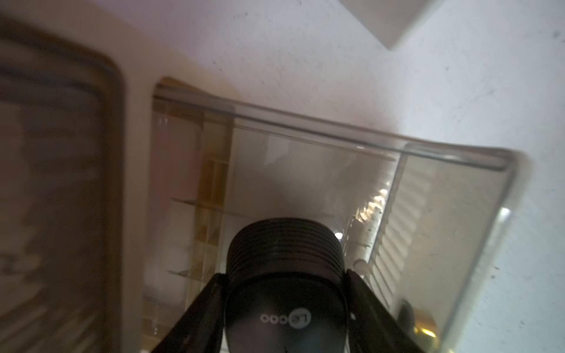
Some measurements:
sensor-to-spot at pixel column 492, row 51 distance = 10.3 centimeters
sensor-to-spot at pixel column 494, row 16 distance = 10.0 centimeters
sensor-to-spot at pixel column 362, row 44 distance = 11.2 centimeters
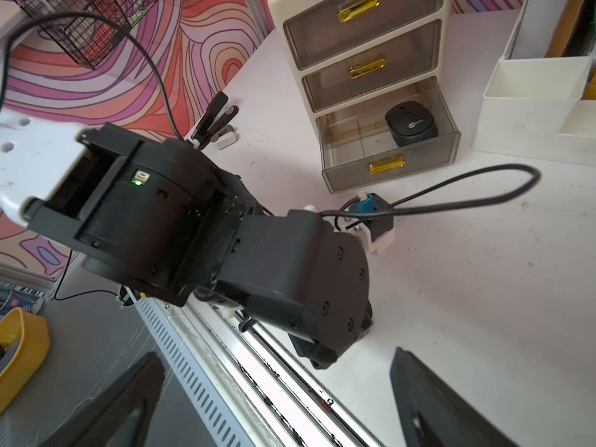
sensor-to-spot at pixel column 505, row 226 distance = 34.2 centimeters
sensor-to-spot at pixel column 450, row 318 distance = 31.6 centimeters
sensor-to-spot at pixel column 556, row 184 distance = 34.6 centimeters
